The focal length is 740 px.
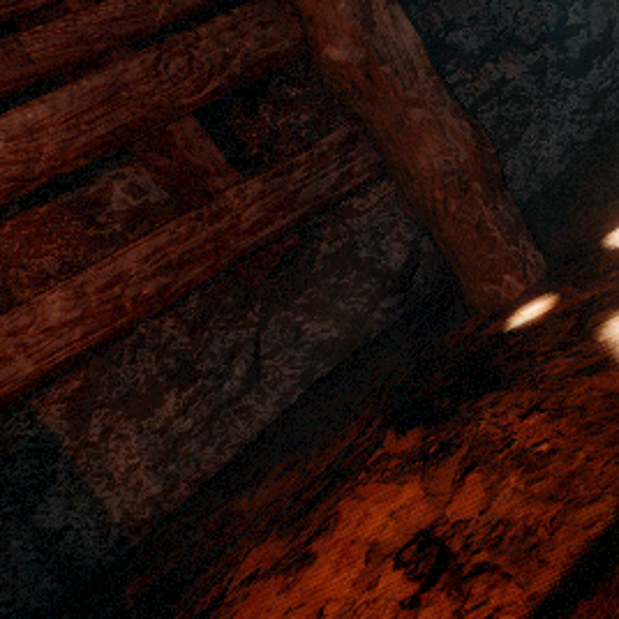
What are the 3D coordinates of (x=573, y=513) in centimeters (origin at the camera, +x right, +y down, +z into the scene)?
(53, 40, 147)

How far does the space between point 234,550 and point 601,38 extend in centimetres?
303

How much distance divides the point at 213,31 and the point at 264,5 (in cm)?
21

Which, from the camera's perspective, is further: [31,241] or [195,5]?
[31,241]

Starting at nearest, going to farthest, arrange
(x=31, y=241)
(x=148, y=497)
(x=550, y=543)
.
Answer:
(x=550, y=543)
(x=31, y=241)
(x=148, y=497)

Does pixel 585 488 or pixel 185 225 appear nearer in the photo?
pixel 585 488

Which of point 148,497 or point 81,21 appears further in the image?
point 148,497

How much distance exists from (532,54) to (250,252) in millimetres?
1948

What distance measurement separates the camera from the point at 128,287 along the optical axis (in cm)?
253

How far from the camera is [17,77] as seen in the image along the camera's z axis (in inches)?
95.4

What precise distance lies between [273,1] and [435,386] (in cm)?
149

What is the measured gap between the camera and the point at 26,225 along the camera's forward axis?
308 centimetres

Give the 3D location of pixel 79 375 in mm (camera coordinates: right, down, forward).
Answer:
(-886, 234, 3223)

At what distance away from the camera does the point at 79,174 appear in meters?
3.18

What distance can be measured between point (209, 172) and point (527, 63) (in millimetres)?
1865

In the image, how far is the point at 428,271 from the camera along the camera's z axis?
3575mm

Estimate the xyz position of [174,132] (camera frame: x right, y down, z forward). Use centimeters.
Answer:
(-46, -63, 263)

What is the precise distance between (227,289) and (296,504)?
4.42ft

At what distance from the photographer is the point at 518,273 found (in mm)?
2636

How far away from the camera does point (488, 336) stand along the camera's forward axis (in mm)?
2382

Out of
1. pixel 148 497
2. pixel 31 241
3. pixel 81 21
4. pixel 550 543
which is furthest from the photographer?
pixel 148 497

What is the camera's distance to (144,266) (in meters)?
2.54

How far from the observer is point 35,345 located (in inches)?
97.2
